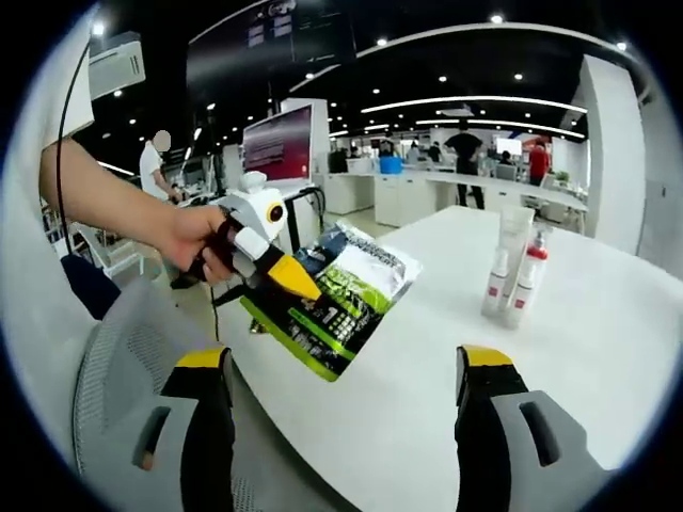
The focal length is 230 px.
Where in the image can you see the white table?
(598, 352)

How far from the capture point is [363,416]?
0.660 feet

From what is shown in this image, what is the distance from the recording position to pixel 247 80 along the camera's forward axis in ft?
9.17

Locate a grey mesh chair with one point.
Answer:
[112,373]

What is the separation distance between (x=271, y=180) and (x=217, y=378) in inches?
26.36

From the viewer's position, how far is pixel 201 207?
21.9 centimetres

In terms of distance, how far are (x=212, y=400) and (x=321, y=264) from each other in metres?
0.17

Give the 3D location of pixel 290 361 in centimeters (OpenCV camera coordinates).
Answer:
(-7.4, 15.3, 28.5)

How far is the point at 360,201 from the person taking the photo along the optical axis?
3.98m

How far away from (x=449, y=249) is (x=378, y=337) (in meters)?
0.39

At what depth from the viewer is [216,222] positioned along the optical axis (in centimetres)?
21.9

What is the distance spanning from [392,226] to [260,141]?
8.879ft

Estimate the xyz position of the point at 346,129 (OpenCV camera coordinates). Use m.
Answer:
(0.064, -2.979, 4.909)

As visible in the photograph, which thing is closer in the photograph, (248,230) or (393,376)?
(248,230)

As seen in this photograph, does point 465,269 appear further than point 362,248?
Yes

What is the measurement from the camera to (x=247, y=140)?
701 millimetres

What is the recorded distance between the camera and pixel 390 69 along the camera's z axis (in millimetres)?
2985

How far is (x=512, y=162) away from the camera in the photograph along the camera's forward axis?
3.16 metres

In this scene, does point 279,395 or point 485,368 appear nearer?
point 485,368
